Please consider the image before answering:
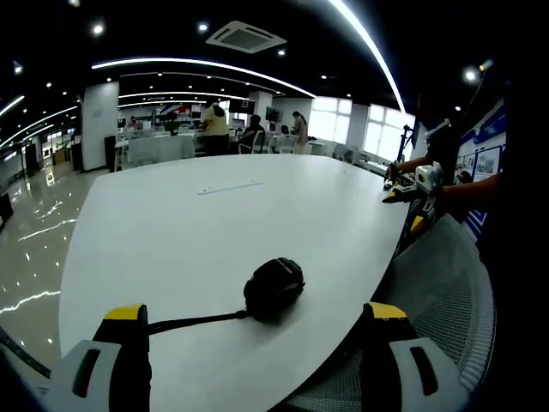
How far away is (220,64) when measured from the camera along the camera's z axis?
3.326 m

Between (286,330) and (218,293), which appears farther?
(218,293)

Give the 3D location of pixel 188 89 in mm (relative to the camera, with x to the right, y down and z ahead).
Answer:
(-2866, -4812, 5179)

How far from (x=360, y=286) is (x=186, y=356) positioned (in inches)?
13.06

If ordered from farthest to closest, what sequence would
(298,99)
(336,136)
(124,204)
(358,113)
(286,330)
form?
(298,99), (336,136), (358,113), (124,204), (286,330)

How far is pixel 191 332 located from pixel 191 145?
1.229 m

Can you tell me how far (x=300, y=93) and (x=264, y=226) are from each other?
275.94 inches

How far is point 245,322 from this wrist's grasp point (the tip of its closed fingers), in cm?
15.5

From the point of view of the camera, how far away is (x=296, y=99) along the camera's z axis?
5.918m

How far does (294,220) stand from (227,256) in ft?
0.795

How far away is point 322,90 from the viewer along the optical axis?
4922 mm

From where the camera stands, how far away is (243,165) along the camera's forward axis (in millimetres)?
1038

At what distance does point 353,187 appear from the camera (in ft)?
3.144

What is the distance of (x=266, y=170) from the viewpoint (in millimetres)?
997

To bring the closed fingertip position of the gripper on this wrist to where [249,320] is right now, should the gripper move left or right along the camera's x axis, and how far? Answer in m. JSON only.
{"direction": "left", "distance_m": 0.026}

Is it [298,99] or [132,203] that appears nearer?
[132,203]

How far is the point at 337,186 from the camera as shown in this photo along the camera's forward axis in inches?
35.90

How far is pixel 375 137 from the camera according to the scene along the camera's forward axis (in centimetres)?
438.2

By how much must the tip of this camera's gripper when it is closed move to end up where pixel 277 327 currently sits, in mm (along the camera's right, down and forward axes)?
(16, 102, 116)

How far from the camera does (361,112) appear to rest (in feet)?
14.495

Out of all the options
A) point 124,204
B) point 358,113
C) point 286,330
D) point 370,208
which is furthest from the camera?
point 358,113

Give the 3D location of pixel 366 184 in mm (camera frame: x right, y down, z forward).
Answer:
(695, -221, 1084)

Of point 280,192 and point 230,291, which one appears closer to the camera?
point 230,291

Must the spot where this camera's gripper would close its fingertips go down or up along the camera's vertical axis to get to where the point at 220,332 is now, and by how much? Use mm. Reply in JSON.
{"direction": "down", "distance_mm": 102}

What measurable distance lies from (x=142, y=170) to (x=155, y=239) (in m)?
0.685

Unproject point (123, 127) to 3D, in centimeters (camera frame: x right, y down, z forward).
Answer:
(-472.6, -302.8, 419.7)

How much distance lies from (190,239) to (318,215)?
39.1 centimetres
